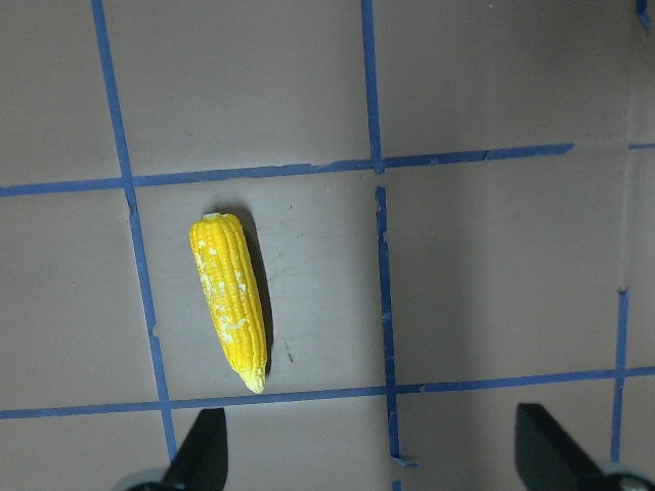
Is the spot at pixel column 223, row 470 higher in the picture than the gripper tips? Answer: no
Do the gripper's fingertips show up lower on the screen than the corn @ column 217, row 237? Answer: yes
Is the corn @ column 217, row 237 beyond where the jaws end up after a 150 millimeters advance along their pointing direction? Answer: yes
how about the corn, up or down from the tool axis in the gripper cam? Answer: up
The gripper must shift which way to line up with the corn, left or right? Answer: left
